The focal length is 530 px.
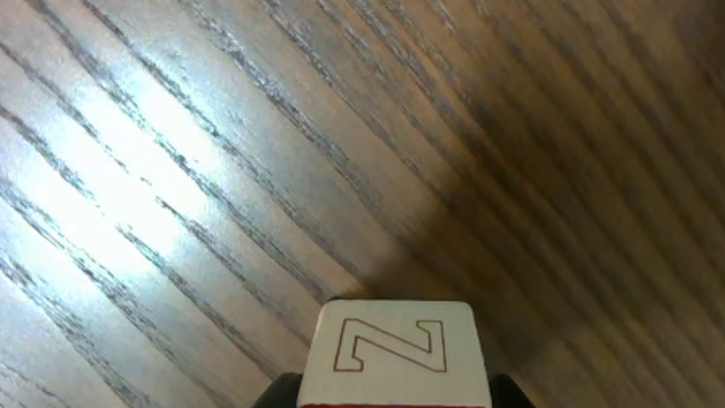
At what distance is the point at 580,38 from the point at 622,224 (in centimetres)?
3.7

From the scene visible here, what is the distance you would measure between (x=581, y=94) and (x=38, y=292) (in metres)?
0.12

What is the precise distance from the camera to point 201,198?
0.10m

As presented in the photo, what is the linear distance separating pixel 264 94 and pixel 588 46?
5.8cm

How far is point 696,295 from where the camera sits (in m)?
0.10

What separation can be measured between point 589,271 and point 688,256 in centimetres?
1.9

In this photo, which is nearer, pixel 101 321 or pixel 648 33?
pixel 648 33

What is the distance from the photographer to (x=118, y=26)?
0.10m

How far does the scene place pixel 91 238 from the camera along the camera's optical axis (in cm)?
10.9

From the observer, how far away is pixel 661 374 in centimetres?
11.0

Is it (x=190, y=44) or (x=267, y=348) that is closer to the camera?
(x=190, y=44)

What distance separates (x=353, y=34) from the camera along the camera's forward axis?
0.09m

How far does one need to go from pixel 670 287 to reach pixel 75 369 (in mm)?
131

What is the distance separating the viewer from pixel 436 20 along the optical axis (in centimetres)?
9.1

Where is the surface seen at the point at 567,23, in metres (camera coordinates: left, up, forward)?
(-0.035, 0.031, 0.089)

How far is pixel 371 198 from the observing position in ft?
0.34

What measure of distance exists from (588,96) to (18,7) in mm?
102

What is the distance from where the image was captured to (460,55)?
0.303 ft

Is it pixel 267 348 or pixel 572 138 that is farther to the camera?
pixel 267 348

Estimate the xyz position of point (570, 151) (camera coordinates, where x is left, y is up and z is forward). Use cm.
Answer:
(-3.9, 1.0, 9.6)

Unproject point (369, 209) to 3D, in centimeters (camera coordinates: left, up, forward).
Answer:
(-0.2, -0.1, 10.4)
